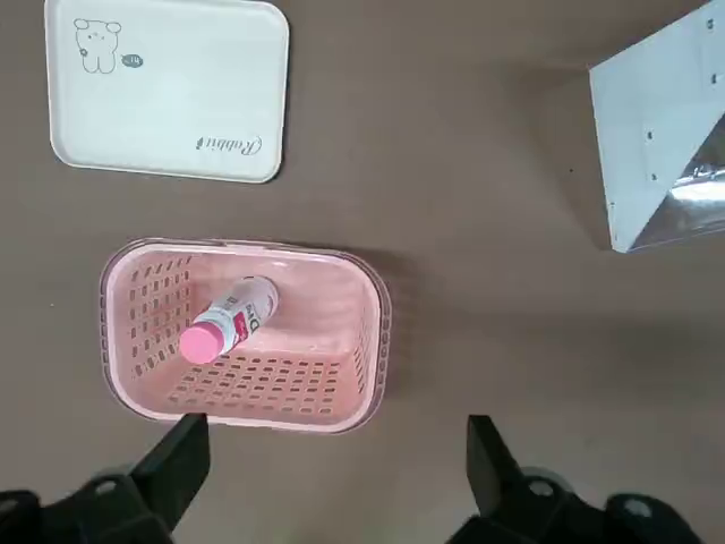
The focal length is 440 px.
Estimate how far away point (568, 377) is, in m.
0.64
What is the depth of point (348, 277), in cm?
61.0
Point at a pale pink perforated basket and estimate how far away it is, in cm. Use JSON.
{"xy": [308, 373], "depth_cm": 58.7}
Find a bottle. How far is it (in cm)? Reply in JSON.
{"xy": [232, 317], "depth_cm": 45.9}
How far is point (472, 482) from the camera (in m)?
0.13
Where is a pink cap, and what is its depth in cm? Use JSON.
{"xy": [202, 340], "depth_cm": 41.9}
